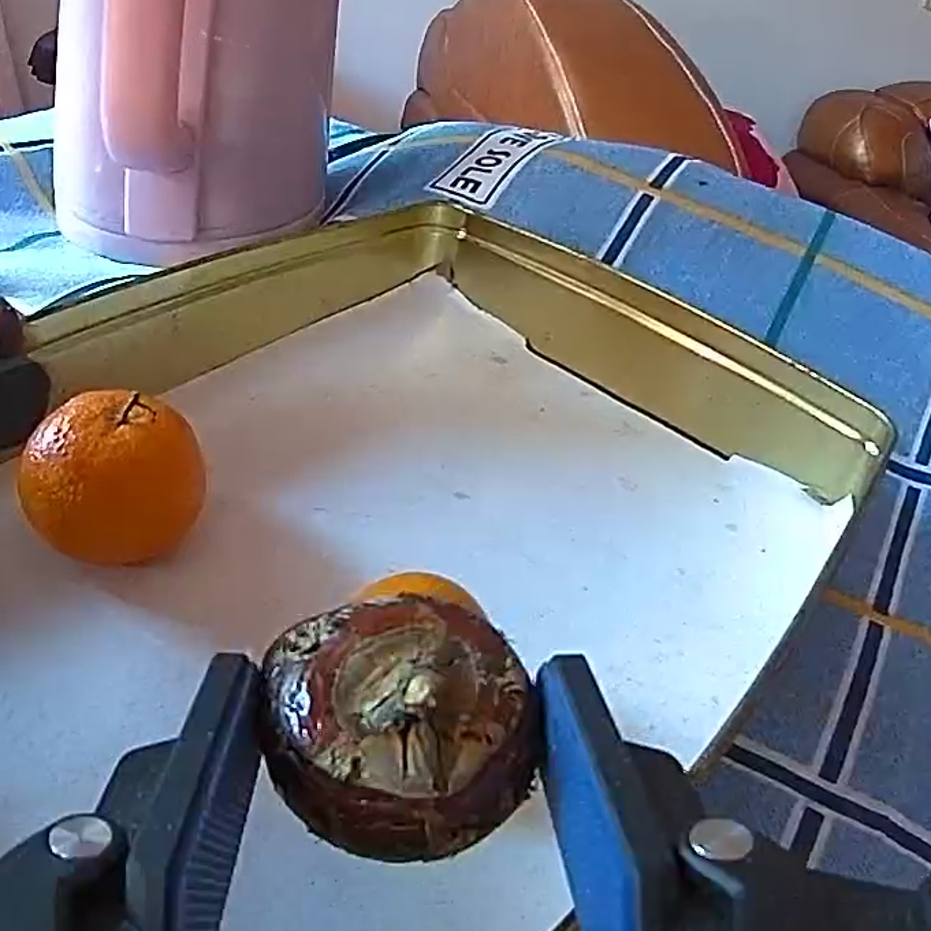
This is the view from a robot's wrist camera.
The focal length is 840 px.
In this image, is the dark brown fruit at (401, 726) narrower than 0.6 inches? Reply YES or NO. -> NO
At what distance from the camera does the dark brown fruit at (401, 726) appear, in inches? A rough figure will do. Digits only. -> 4
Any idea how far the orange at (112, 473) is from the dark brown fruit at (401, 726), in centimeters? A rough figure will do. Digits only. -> 11
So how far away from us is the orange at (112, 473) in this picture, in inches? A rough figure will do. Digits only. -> 7
